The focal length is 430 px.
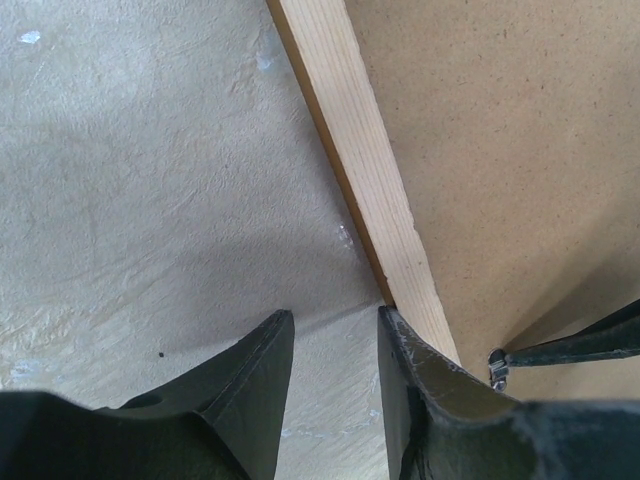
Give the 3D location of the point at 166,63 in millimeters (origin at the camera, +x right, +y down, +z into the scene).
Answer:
(-40, -47, 118)

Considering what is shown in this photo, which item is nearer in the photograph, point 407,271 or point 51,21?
point 51,21

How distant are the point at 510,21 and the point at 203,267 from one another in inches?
4.86

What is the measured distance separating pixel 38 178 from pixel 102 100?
0.027 metres

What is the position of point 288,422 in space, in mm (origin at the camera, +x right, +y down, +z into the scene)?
(-12, 71, 168)

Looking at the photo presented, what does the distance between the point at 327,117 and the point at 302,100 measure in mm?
10

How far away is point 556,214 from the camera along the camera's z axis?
0.157 metres

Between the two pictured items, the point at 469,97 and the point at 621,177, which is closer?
the point at 469,97

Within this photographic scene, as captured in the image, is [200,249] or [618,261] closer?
[200,249]

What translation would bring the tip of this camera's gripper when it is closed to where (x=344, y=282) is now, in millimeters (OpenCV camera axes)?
(3, -11, 4)

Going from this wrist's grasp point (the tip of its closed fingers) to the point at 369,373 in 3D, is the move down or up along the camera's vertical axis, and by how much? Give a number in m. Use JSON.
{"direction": "down", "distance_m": 0.026}

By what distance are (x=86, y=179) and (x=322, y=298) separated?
0.263ft

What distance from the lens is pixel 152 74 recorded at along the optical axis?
0.118 meters

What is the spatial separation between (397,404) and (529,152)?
0.346 feet

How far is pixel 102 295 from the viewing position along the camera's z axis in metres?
0.136

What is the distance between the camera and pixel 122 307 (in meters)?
0.139

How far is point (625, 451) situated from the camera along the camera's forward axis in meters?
0.028

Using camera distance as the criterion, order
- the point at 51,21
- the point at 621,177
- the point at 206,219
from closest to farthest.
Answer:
the point at 51,21, the point at 206,219, the point at 621,177

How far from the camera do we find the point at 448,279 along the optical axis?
0.516 feet

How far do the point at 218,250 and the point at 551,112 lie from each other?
0.400 ft

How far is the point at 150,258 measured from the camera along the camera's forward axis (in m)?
0.135

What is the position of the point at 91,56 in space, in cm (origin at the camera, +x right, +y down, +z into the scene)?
(-5.8, -4.6, 11.4)

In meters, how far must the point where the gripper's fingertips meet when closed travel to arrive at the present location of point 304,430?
0.056

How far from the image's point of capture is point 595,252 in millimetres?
167

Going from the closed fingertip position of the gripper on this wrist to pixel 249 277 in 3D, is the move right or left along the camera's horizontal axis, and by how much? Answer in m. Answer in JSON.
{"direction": "left", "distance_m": 0.029}

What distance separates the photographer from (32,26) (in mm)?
110

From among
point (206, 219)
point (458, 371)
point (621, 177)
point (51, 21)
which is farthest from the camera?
point (621, 177)
